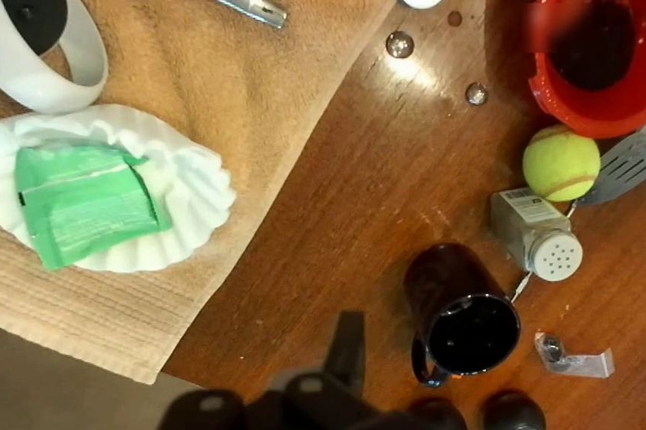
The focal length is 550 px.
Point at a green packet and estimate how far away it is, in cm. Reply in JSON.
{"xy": [89, 207], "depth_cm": 40.1}
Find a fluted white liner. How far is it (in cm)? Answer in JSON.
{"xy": [197, 186], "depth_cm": 42.4}
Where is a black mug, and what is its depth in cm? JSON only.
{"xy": [447, 284], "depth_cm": 46.3}
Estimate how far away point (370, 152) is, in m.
0.467
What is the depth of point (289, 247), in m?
0.493
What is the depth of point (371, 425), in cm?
9.4
